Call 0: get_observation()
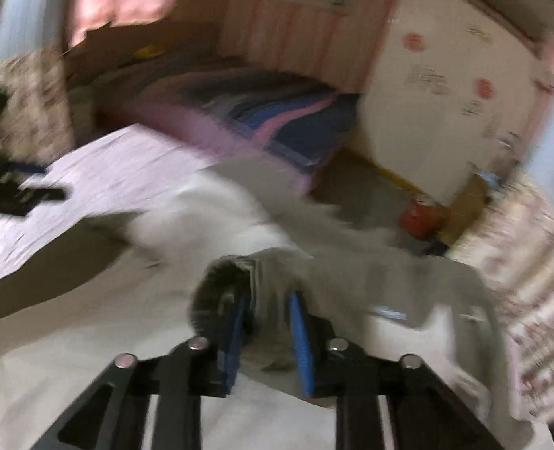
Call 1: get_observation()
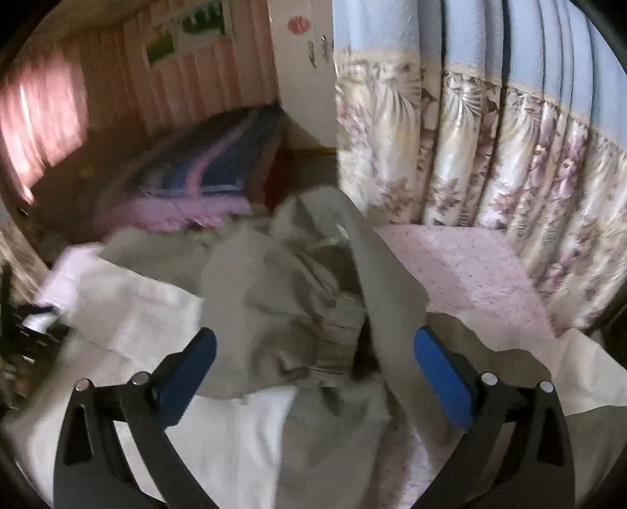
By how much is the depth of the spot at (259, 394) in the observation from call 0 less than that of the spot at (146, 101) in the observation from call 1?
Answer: 203.4 cm
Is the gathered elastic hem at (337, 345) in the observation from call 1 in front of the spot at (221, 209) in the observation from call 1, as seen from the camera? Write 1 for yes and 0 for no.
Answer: 1
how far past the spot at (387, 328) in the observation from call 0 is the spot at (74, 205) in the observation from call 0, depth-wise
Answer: about 5.0 cm
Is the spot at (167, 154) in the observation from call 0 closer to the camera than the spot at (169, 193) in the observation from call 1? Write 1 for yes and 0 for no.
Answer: 1
